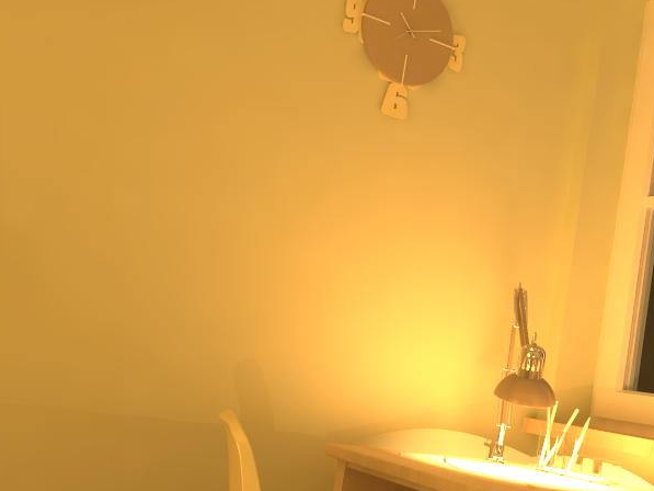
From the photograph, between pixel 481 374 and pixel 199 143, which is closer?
pixel 199 143

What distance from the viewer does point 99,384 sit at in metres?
2.13

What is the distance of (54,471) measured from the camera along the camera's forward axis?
2.08 m

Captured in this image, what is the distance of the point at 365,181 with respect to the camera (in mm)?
2446

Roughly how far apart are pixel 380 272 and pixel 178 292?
0.53m

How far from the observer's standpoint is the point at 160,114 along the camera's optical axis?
221 cm

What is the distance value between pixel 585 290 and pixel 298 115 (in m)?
0.97

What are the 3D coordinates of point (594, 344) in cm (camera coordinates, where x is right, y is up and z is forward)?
(76, -28, 271)

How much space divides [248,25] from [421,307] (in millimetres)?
815

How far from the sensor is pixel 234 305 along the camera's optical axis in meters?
2.27

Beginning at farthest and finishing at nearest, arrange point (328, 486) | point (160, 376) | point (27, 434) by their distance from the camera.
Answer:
1. point (328, 486)
2. point (160, 376)
3. point (27, 434)

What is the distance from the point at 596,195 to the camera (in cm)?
273

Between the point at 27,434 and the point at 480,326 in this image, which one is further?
the point at 480,326

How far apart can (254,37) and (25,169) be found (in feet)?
2.00

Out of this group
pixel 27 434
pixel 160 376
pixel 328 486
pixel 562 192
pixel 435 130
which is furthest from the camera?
pixel 562 192

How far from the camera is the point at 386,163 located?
8.12 ft

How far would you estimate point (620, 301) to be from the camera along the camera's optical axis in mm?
2647

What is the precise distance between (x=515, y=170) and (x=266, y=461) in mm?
1046

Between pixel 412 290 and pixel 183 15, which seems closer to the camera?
pixel 183 15

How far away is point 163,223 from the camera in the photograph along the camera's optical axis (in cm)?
221

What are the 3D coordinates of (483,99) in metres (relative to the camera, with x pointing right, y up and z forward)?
(0.42, 0.39, 2.62)

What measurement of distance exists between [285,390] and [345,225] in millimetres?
432

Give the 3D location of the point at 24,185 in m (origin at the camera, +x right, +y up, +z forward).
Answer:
(-0.62, 0.12, 2.08)
